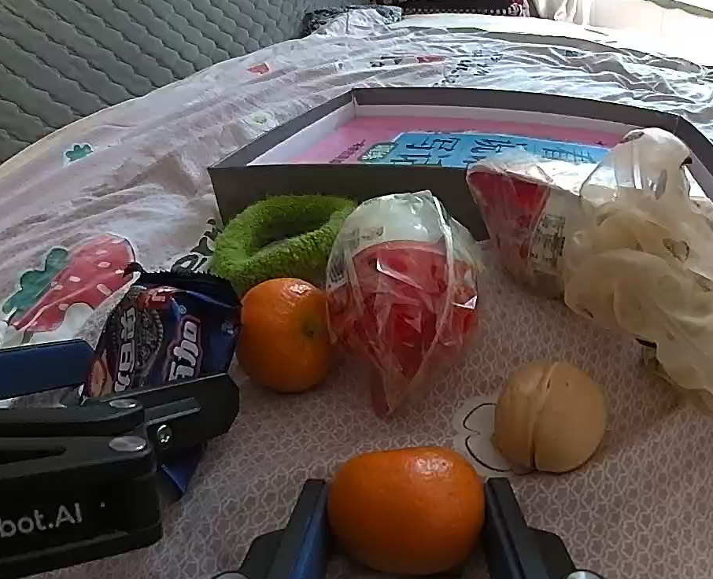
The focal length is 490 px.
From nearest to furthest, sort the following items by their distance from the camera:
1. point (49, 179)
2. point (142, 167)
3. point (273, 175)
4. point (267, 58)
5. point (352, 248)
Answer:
point (352, 248) < point (273, 175) < point (142, 167) < point (49, 179) < point (267, 58)

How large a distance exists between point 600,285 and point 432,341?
0.049 metres

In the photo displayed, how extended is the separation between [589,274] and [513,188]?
0.057 meters

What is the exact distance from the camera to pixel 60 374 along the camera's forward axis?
0.561 ft

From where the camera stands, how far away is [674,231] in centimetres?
10.9

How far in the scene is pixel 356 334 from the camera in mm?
143

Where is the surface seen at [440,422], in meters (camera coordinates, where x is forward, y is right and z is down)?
(0.145, 0.026, 0.041)

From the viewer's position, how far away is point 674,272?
4.09 inches

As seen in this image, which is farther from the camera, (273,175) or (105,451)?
(273,175)

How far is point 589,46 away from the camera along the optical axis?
0.760m

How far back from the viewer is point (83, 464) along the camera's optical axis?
67mm

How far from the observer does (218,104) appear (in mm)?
528

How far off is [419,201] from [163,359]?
93 millimetres

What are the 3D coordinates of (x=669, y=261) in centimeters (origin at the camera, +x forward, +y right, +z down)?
(10.9, 8.2, -1.0)

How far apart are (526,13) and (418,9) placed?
634 mm

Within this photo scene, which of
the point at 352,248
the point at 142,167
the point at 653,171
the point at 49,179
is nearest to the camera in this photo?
the point at 653,171

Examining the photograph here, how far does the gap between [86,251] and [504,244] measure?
0.778 ft

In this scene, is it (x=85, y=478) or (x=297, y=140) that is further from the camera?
(x=297, y=140)

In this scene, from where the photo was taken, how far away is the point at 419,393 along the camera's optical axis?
15.3 centimetres

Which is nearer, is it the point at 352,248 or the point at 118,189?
the point at 352,248

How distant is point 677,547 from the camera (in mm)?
92

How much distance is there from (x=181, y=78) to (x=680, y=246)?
1.037m

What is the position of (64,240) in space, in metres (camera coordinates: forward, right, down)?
(0.288, -0.201, -0.041)
